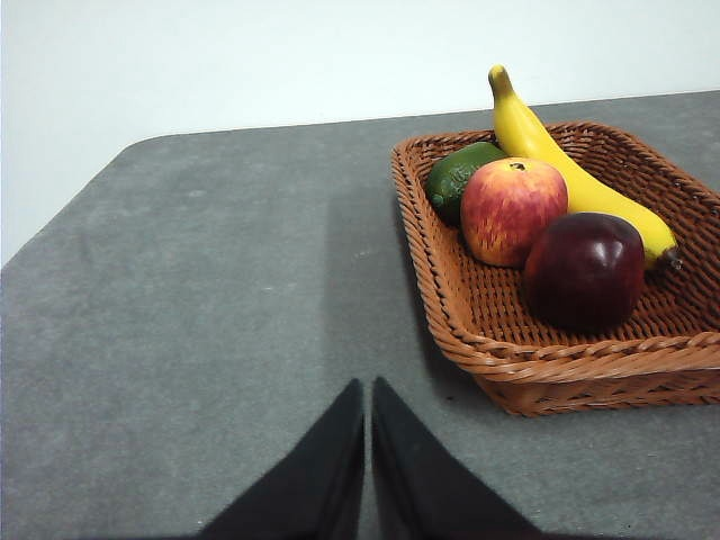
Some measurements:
Depth estimate for the glossy dark maroon plum, please.
=> around 26.4cm
For this image, determine the depth of the spot at pixel 429,150.
=> around 43.9cm
Could you estimate how far the brown wicker basket at 495,326 is from the camera?
=> around 30.3cm
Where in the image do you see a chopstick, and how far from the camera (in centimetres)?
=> can't see any chopstick
